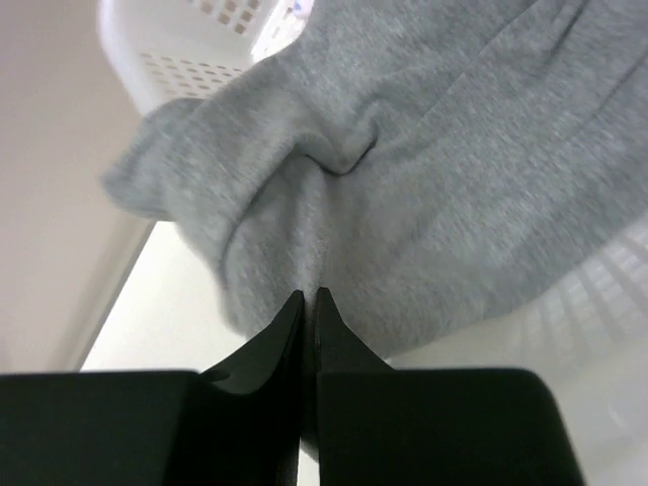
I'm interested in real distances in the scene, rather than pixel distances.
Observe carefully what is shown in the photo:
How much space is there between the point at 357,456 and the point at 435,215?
196 mm

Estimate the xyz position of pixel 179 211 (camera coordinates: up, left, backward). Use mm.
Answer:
(16, 64, -175)

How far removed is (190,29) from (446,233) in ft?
0.738

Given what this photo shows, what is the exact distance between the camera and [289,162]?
0.192 metres

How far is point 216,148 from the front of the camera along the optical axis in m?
0.183

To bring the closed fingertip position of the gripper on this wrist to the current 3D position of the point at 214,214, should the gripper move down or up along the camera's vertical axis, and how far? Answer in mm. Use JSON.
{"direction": "up", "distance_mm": 33}

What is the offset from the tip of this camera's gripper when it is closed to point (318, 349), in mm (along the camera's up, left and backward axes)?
(-4, -3, 59)

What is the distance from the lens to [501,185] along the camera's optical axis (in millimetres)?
202

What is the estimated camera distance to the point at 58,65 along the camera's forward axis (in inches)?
11.25

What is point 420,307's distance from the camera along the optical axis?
0.200 meters

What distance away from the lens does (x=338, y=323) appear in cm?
10.8

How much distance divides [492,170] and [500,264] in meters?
0.049

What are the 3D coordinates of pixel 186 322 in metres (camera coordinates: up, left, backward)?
(-0.076, 0.139, -0.398)

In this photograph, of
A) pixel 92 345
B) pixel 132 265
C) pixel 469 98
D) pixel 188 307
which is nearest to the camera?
pixel 469 98

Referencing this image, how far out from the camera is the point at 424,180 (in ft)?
0.717

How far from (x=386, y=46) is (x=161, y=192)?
0.460ft

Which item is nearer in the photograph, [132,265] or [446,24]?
[446,24]

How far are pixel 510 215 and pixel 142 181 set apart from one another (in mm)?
184

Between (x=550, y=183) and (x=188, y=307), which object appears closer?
(x=550, y=183)

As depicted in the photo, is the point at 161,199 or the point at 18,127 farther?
the point at 18,127

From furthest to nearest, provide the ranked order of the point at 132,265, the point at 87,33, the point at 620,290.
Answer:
the point at 132,265, the point at 87,33, the point at 620,290

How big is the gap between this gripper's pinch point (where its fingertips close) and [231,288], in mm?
31

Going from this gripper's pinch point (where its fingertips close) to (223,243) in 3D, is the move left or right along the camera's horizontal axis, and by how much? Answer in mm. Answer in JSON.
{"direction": "left", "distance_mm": 36}

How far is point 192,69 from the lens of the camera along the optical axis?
0.877ft

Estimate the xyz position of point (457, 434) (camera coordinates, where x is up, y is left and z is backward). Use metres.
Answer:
(-0.014, -0.010, -0.030)

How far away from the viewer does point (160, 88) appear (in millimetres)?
242

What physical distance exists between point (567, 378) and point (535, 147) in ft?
0.384
